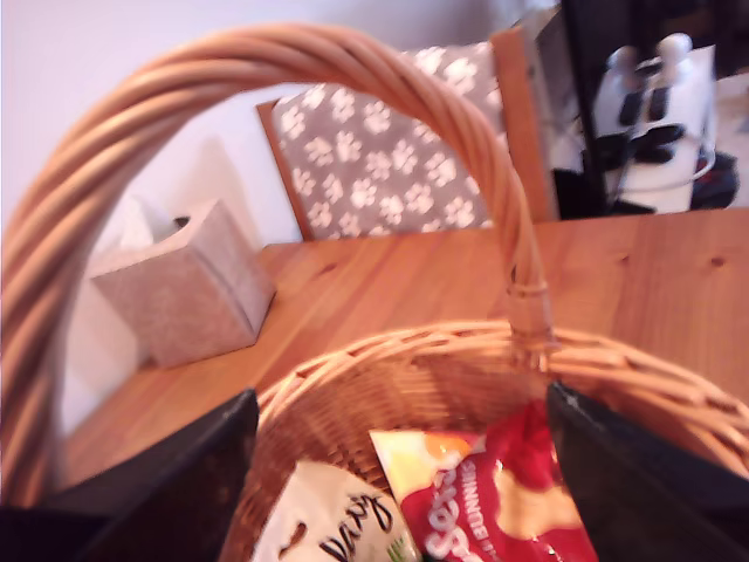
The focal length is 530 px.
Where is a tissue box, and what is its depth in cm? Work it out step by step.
Location: (183, 295)
Edge pixels: (160, 241), (219, 354)
Size in pixels = sqrt((219 - 160)**2 + (354 - 241)**2) = 127 px
Real size ~ 12.6 cm
Depth = focal length * real size / size in pixels = 530 * 12.6 / 127 = 52.6 cm
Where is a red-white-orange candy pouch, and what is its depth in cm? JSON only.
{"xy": [499, 498], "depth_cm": 20.2}
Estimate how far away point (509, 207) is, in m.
0.178
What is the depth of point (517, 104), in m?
0.466
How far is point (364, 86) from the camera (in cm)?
13.8
